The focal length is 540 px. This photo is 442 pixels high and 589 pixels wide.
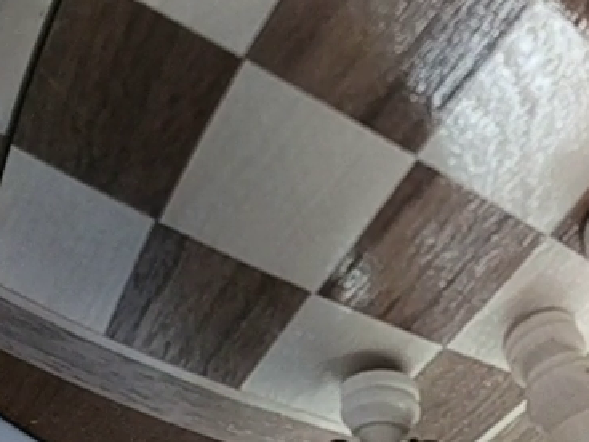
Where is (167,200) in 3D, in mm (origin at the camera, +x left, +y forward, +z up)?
(20, 85, 3)

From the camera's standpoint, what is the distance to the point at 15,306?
9.8cm

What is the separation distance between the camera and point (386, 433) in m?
0.094

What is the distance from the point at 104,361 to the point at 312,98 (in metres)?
0.069

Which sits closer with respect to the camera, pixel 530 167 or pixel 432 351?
pixel 530 167

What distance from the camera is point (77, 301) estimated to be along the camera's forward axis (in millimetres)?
97

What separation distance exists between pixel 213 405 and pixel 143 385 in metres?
0.016

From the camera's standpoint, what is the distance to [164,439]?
6.34 inches

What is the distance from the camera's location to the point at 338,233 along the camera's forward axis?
0.087 metres

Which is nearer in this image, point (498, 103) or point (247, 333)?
point (498, 103)

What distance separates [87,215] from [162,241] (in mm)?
14

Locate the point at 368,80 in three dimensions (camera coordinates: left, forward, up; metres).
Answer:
(-0.010, 0.074, 0.020)

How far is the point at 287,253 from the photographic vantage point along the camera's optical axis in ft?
0.295

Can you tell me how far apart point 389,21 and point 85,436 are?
0.525 ft

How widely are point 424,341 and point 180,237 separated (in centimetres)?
5.0

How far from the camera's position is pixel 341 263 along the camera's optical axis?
0.091 metres

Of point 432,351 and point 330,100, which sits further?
point 432,351

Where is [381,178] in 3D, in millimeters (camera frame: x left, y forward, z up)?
(-13, 82, 7)

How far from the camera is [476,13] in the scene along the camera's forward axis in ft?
0.222

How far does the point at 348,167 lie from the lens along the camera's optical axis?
0.266 ft
